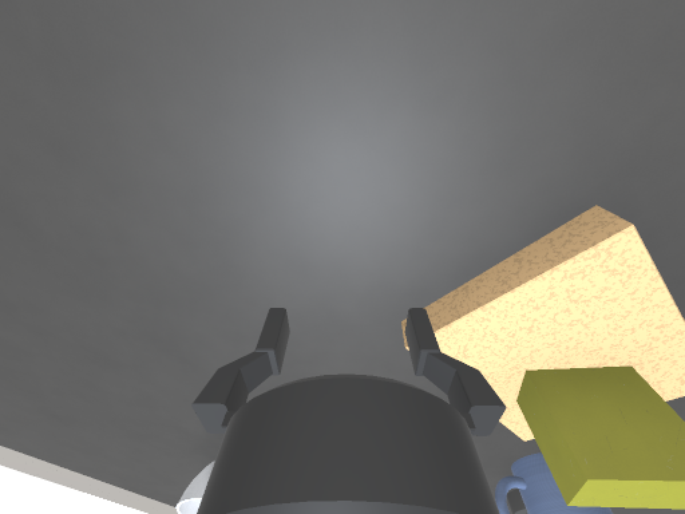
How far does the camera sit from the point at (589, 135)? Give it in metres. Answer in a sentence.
That's 0.121m.

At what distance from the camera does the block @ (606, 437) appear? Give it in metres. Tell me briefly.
Roughly 0.138m.

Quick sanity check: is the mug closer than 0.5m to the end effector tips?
Yes.

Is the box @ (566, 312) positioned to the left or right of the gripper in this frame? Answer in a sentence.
I'd say right.

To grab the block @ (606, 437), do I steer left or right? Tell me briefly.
Right!

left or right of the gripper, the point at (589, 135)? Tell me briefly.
Right, that's it.

